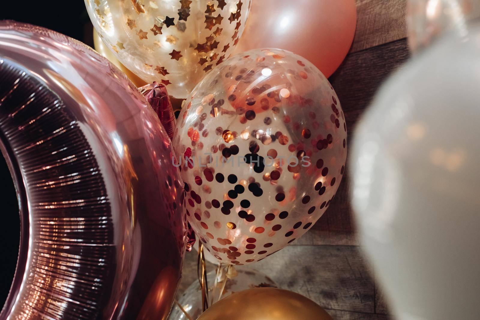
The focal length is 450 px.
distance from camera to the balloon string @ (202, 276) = 681 millimetres.
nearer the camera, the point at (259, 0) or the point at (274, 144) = The point at (274, 144).
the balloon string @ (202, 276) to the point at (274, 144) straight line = 280 millimetres.
